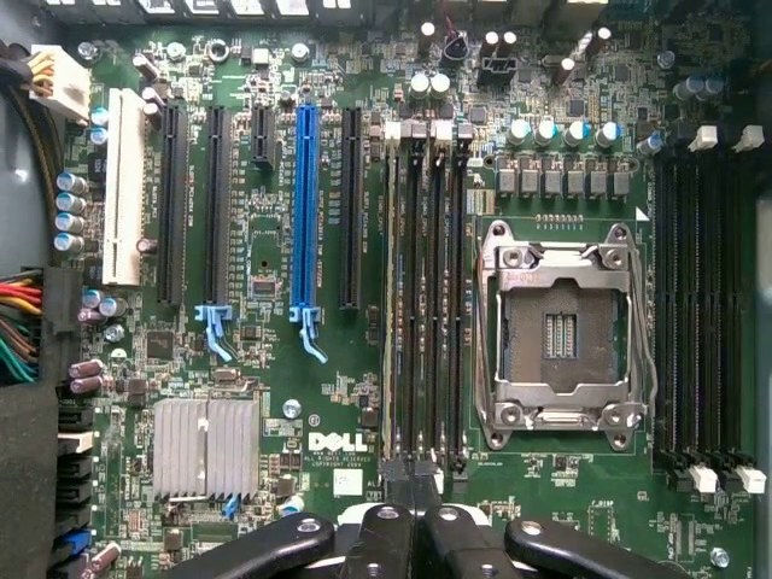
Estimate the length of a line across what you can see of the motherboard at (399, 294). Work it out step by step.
Physical size ~ 30.2 cm
Endpoints: (84, 298), (747, 291)
Size in the image = sqrt((747 - 84)**2 + (298 - 291)**2) = 663 px
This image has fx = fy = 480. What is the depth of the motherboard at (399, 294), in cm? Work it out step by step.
Depth = focal length * physical size / size in the image = 480 * 30.2 / 663 = 21.9 cm
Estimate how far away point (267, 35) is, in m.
0.222
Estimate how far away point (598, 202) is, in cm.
21.9
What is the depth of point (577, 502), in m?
0.214
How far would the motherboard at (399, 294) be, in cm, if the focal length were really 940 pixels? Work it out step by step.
Depth = focal length * physical size / size in the image = 940 * 30.2 / 663 = 42.8 cm
